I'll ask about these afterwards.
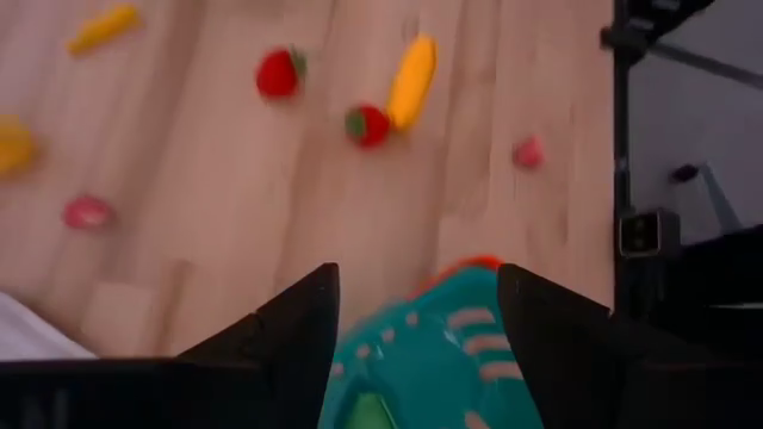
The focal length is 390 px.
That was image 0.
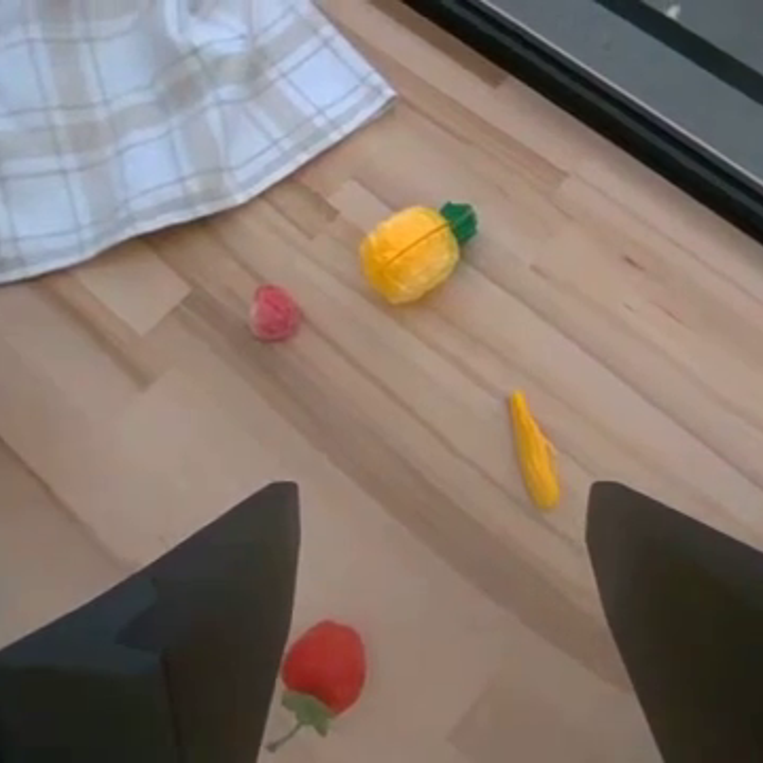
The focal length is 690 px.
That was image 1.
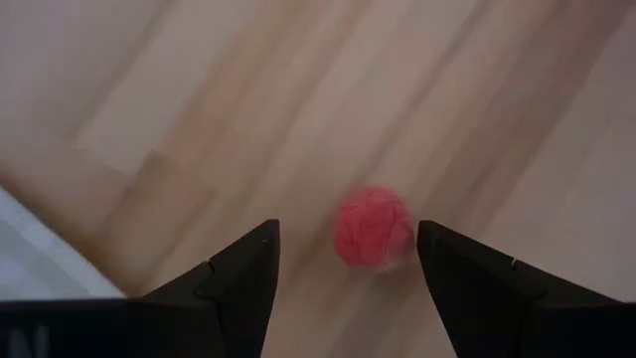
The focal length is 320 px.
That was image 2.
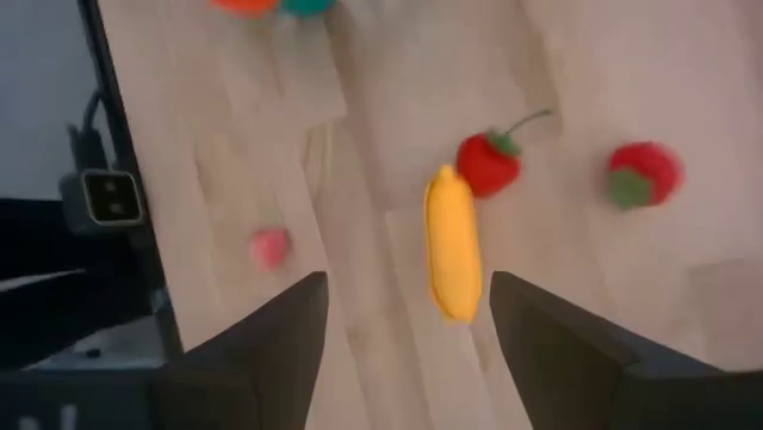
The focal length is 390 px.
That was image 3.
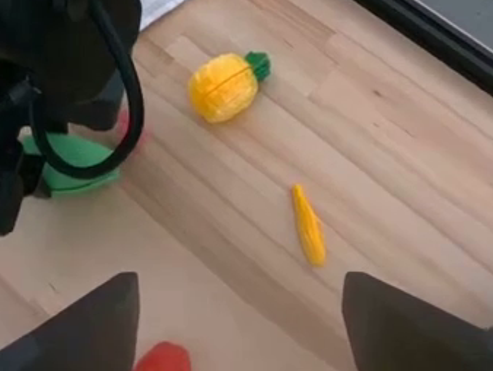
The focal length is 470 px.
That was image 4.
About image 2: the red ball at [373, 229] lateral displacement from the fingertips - right by 7 mm
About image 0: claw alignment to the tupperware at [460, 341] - right by 58 mm; down by 166 mm
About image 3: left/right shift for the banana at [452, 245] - right by 35 mm
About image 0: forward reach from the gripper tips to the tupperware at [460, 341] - 191 mm
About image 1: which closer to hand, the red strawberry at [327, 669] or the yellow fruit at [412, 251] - the red strawberry
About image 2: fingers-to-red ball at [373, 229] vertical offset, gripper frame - up by 6 mm
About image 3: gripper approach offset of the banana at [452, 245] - 121 mm
